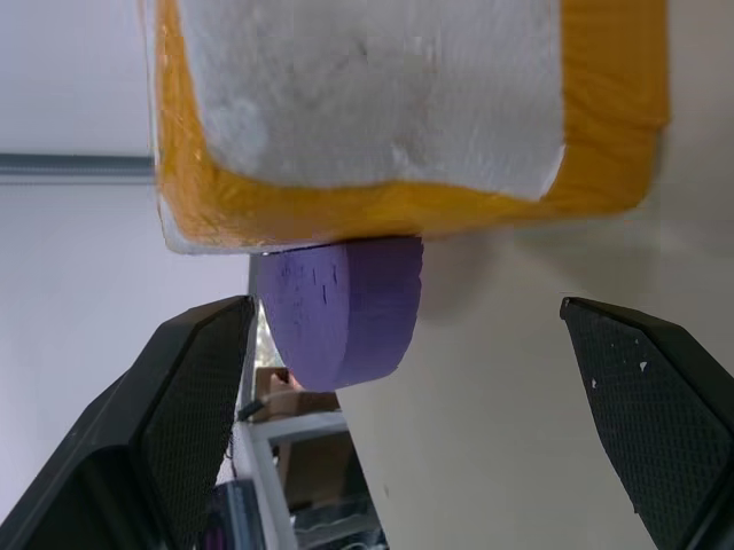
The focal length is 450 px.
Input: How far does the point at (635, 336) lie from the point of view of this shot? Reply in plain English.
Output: The point at (635, 336) sits 76 mm from the camera.
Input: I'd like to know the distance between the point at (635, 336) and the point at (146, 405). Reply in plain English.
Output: Taking depth into account, the point at (635, 336) and the point at (146, 405) are 77 mm apart.
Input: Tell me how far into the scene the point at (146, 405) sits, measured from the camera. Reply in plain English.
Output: Relative to the camera, the point at (146, 405) sits at a depth of 60 mm.
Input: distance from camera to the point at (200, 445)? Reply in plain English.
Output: The distance between the lens and the point at (200, 445) is 71 mm.
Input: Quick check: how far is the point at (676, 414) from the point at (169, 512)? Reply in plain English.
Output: The real-world distance between the point at (676, 414) and the point at (169, 512) is approximately 74 mm.
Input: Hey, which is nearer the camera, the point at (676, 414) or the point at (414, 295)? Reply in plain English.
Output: From the camera's viewpoint, the closer of the point at (676, 414) and the point at (414, 295) is the point at (676, 414).
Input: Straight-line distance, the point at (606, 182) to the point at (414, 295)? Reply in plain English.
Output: The Euclidean distance from the point at (606, 182) to the point at (414, 295) measures 55 mm.
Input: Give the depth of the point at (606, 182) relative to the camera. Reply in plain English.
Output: The point at (606, 182) sits 99 mm from the camera.
